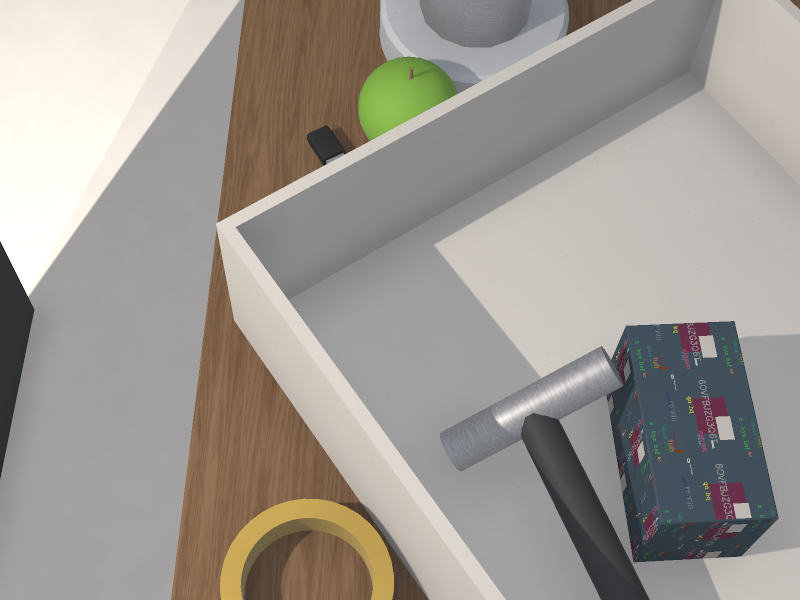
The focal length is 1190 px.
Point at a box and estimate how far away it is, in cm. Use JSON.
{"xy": [688, 443], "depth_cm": 67.6}
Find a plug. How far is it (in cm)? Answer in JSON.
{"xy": [325, 145], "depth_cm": 84.8}
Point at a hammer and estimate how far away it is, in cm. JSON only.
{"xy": [557, 461], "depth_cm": 68.7}
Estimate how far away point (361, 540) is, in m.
0.70
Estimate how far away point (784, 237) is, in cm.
83.3
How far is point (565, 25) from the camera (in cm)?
87.9
